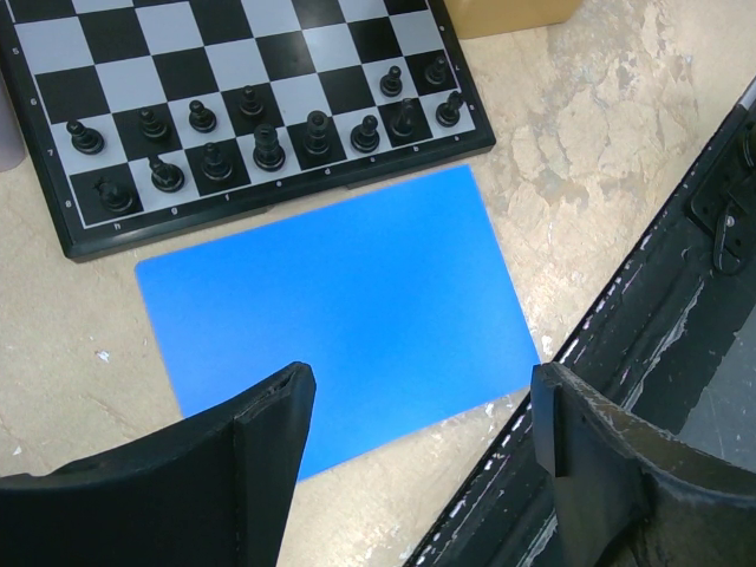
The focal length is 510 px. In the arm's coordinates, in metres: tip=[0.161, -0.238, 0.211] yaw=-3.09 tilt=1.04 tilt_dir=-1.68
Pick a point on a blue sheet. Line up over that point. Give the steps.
Blue sheet: at (362, 289)
Where the gripper would land: (365, 381)
Gap right in the image ≈ -0.004 m
Gap up in the image ≈ 0.059 m
Image right, in the arm's axes = (cos(yaw), sin(yaw)) = (cos(-3.09), sin(-3.09)) = (-0.999, -0.052)
Image up, in the arm's axes = (-sin(yaw), cos(yaw)) = (0.052, -0.999)
Move = gap right × image right + gap up × image up = -0.004 × (-0.999, -0.052) + 0.059 × (0.052, -0.999) = (0.007, -0.059) m
New position = tip + move = (0.161, -0.238) + (0.007, -0.059) = (0.168, -0.297) m
Distance to move = √(0.007² + (-0.059)²) = 0.059 m
Lined up already (within 0.02 m)? 0.059 ≥ 0.02, so no
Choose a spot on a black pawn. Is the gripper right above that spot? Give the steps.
Black pawn: at (88, 141)
Where the gripper would land: (365, 381)
Gap right in the image ≈ -0.164 m
Gap up in the image ≈ 0.134 m
Image right, in the arm's axes = (cos(yaw), sin(yaw)) = (cos(-3.09), sin(-3.09)) = (-0.999, -0.052)
Image up, in the arm's axes = (-sin(yaw), cos(yaw)) = (0.052, -0.999)
Move = gap right × image right + gap up × image up = -0.164 × (-0.999, -0.052) + 0.134 × (0.052, -0.999) = (0.171, -0.125) m
New position = tip + move = (0.161, -0.238) + (0.171, -0.125) = (0.332, -0.363) m
Distance to move = √(0.171² + (-0.125)²) = 0.212 m
Lined up (within 0.02 m)? 0.212 ≥ 0.02, so no
